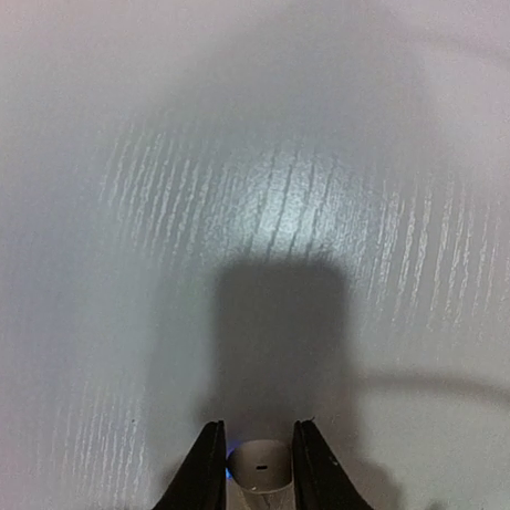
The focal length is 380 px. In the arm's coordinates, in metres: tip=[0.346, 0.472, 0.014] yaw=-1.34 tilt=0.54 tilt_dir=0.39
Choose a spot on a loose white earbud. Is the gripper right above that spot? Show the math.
Loose white earbud: pixel (260, 466)
Going straight down, the gripper lands at: (258, 437)
Gap right in the image ≈ 0.001 m
Gap up in the image ≈ -0.004 m
Image right, in the arm's axes = (cos(yaw), sin(yaw)) = (cos(-1.34), sin(-1.34)) = (0.229, -0.973)
Image up, in the arm's axes = (-sin(yaw), cos(yaw)) = (0.973, 0.229)
Move = gap right × image right + gap up × image up = 0.001 × (0.229, -0.973) + (-0.004) × (0.973, 0.229) = (-0.004, -0.002) m
Target = tip + move = (0.346, 0.472) + (-0.004, -0.002) = (0.342, 0.470) m
Length of the move = √((-0.004)² + (-0.002)²) = 0.004 m
Lined up (within 0.02 m)? 0.004 < 0.02, so yes
